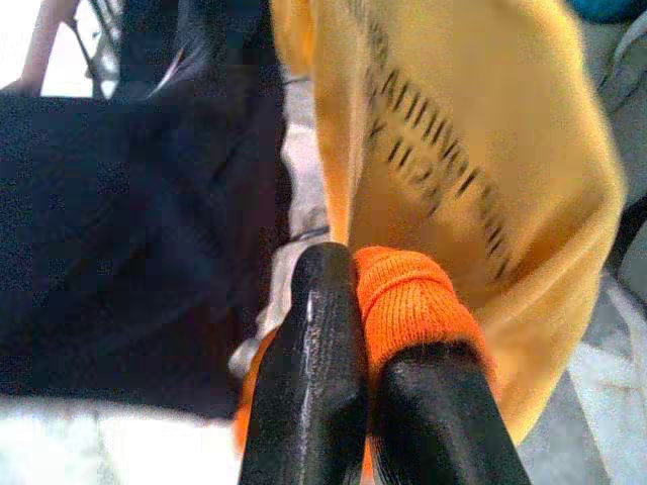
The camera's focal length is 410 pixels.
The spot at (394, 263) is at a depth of seven centimetres.
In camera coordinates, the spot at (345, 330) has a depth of six centimetres.
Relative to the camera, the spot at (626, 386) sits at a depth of eighty-three centimetres.
